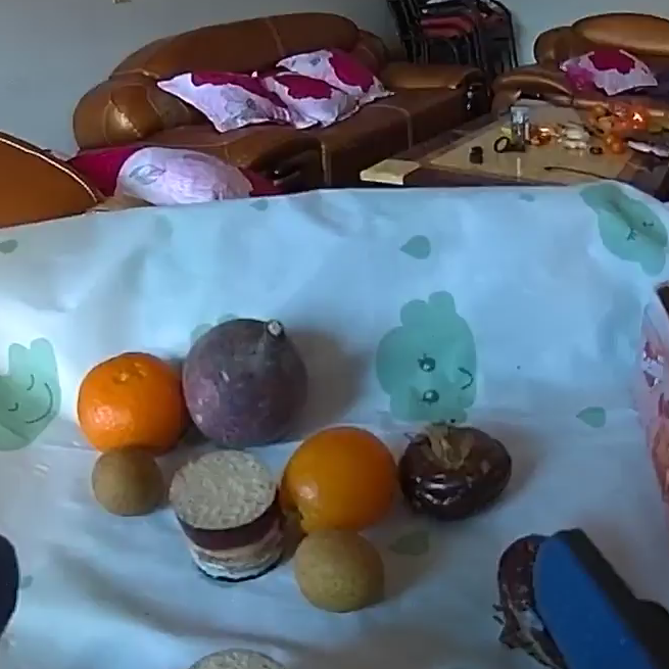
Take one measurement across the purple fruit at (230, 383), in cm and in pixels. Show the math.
Real span ≈ 4.8 cm
Endpoints: (182, 383), (306, 383)
Span in pixels = 306 − 182 = 124 px
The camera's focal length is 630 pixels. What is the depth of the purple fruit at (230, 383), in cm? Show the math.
Depth = focal length × real span / span in pixels = 630 × 4.8 / 124 = 24.4 cm
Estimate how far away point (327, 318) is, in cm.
27.9
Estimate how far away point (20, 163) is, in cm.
109.7
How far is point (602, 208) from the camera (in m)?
0.27
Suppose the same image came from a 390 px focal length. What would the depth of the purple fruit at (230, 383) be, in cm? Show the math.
Depth = focal length × real span / span in pixels = 390 × 4.8 / 124 = 15.1 cm
